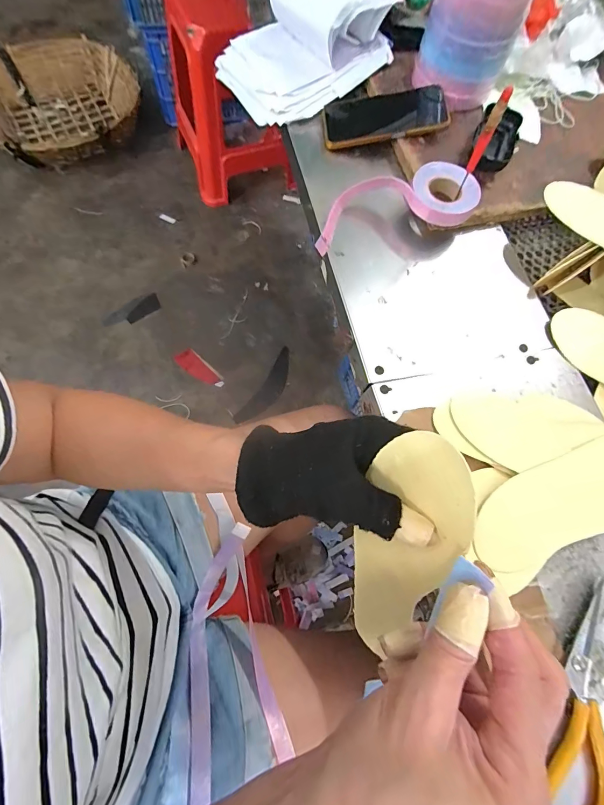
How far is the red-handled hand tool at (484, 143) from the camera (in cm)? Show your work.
Opposite edges: (510, 86), (453, 200)
Physical size across the line of sight ≈ 14.0 cm
Size in pixels = √((510 − 453)² + (200 − 86)²) = 127 px
Focal length ≈ 350 px
Distance = focal length × physical size / size in pixels = 350 × 14.0 / 127 = 38.6 cm
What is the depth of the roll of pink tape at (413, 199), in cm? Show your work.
Opposite edges: (324, 225), (481, 190)
Physical size across the line of sight ≈ 19.5 cm
Size in pixels = √((481 − 324)² + (225 − 190)²) = 161 px
Distance = focal length × physical size / size in pixels = 350 × 19.5 / 161 = 42.4 cm
